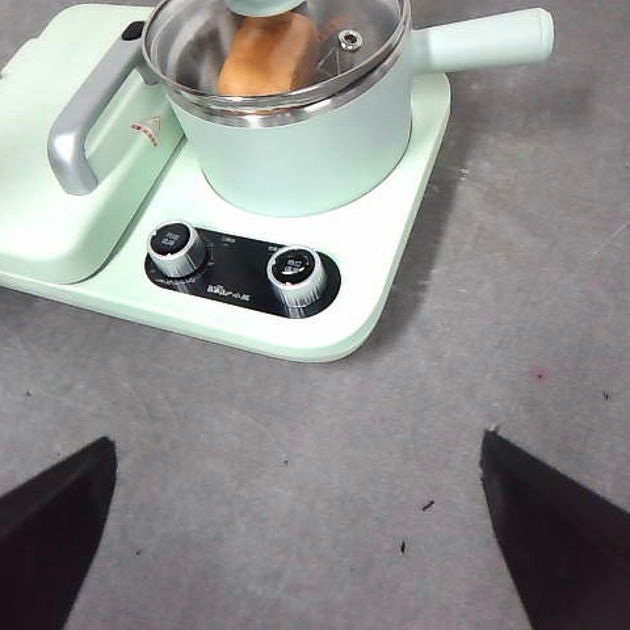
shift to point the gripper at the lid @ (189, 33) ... left: 68 mm, then up: 101 mm
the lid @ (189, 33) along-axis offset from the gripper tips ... 305 mm
